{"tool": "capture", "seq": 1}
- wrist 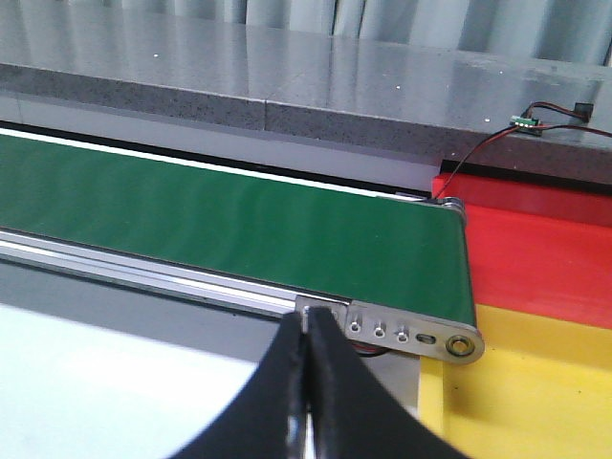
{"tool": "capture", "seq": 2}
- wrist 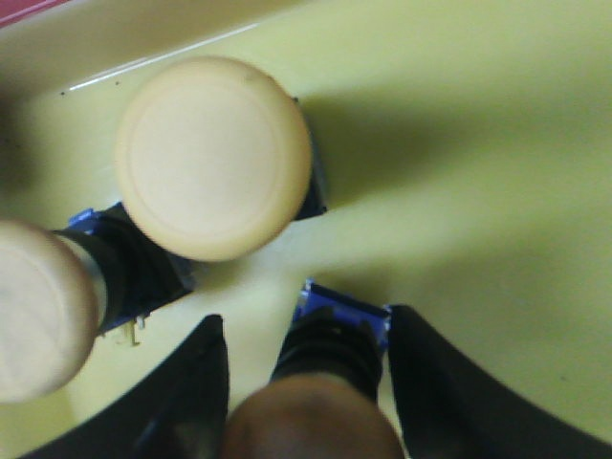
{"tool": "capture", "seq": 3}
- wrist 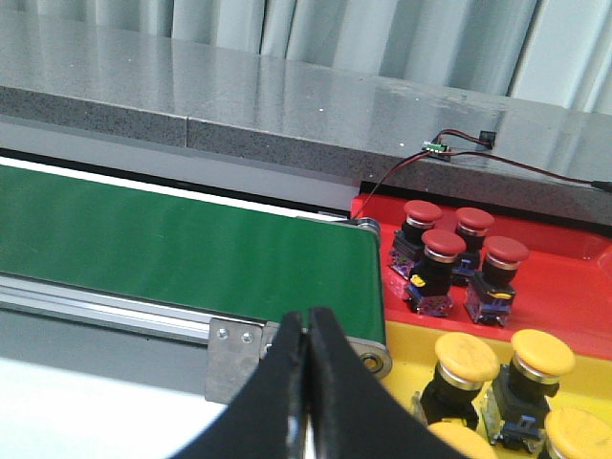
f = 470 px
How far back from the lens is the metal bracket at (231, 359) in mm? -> about 302 mm
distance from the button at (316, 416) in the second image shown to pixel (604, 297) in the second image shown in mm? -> about 125 mm
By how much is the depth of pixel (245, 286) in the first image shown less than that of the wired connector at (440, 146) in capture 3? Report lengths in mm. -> 257 mm
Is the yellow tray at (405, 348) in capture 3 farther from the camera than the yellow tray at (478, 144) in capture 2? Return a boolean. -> true
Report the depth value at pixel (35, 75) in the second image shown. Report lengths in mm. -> about 164 mm
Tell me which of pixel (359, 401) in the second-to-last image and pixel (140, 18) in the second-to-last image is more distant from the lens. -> pixel (140, 18) in the second-to-last image
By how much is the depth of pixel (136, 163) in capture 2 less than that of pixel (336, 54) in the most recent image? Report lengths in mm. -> 1062 mm
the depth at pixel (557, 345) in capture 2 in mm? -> about 160 mm
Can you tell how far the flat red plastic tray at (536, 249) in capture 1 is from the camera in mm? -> about 494 mm
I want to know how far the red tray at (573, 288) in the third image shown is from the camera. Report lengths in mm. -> about 522 mm
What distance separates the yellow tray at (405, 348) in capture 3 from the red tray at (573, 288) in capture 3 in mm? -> about 261 mm
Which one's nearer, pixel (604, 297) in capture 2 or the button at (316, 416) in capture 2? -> the button at (316, 416) in capture 2
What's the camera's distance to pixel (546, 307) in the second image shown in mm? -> about 159 mm
